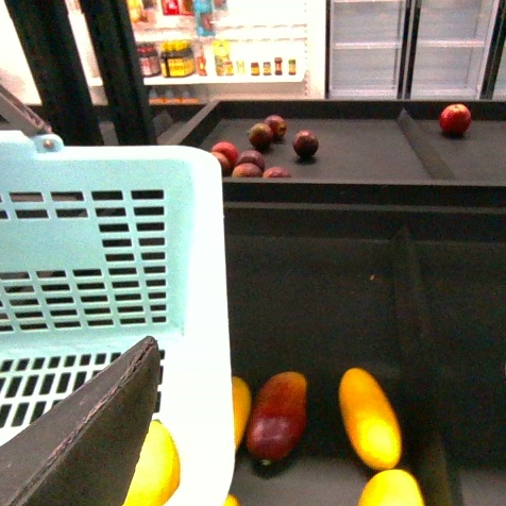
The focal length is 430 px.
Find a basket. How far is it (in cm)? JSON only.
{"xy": [86, 191], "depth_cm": 32.9}
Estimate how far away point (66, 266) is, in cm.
36.4
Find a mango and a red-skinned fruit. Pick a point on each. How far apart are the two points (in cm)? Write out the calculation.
Mango: at (371, 418), depth ≈ 48.1 cm
Red-skinned fruit: at (277, 416), depth ≈ 47.2 cm
Difference in the image plane ≈ 10.6 cm
Depth difference = 48.1 − 47.2 = 0.9 cm
Total distance = √(difference in the image plane² + depth difference²) = √(10.6² + 0.9²) = 10.6 cm
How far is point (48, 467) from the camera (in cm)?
6.3
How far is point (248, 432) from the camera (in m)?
0.46
